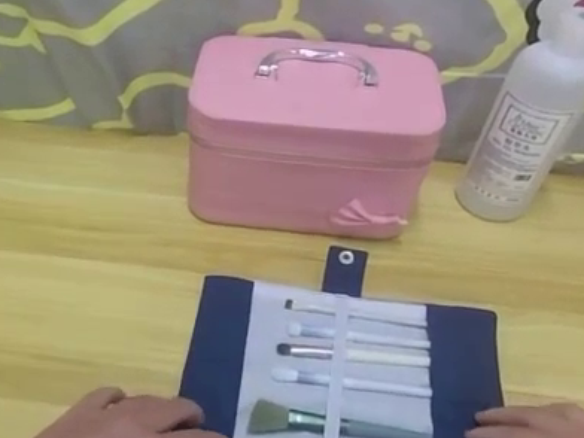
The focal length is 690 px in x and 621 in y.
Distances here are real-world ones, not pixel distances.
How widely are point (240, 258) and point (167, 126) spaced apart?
0.184 metres

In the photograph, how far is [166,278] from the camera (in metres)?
0.558

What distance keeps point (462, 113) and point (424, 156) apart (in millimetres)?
129

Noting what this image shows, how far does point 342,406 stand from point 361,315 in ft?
0.288

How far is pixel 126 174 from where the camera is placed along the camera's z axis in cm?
63.3

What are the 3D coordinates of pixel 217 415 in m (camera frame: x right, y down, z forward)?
(-0.052, 0.149, 0.480)

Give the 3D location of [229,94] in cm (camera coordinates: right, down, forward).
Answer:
(-4.9, -10.7, 52.9)

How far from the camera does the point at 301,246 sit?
1.937 feet

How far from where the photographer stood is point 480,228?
647 mm

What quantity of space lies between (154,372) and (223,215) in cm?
16.5

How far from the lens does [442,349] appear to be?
0.538 meters

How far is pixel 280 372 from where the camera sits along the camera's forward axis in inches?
19.87

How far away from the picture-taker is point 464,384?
520mm

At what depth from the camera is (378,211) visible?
1.910 ft

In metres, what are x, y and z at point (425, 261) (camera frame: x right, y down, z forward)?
(0.110, 0.039, 0.612)

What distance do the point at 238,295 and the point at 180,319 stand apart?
0.167 ft

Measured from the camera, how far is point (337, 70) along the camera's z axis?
55.7 centimetres

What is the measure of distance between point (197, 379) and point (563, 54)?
0.374 meters
